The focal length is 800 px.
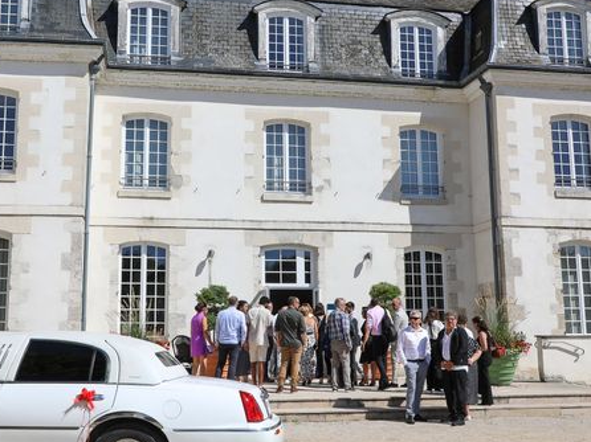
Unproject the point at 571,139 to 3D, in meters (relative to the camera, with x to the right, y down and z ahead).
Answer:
(5.93, -1.75, 17.41)

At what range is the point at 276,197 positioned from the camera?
54.6 feet

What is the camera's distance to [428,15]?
58.6ft

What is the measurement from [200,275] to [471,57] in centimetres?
778

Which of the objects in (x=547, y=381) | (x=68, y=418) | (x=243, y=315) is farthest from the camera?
(x=547, y=381)

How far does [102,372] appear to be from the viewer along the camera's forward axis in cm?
643

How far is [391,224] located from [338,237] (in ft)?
3.96

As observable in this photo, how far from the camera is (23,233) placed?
14.5 metres

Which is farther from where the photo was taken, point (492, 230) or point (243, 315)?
point (492, 230)

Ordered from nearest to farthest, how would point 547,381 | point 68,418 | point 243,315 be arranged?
1. point 68,418
2. point 243,315
3. point 547,381

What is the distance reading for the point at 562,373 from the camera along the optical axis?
51.0 ft

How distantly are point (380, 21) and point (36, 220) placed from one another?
877 cm

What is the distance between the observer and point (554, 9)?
17444mm

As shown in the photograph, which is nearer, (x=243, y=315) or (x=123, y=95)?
(x=243, y=315)

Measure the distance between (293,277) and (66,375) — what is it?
10.4 meters

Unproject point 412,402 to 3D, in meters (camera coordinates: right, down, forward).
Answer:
(1.59, 2.47, 10.94)

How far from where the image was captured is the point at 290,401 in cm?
1140

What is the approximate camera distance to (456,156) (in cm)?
1770

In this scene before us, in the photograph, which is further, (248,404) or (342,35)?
(342,35)

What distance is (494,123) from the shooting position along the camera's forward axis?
662 inches

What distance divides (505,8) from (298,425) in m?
11.0

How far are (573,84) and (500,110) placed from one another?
1.78 metres

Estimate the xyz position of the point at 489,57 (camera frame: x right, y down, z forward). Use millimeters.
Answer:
(4045, -3418, 16815)
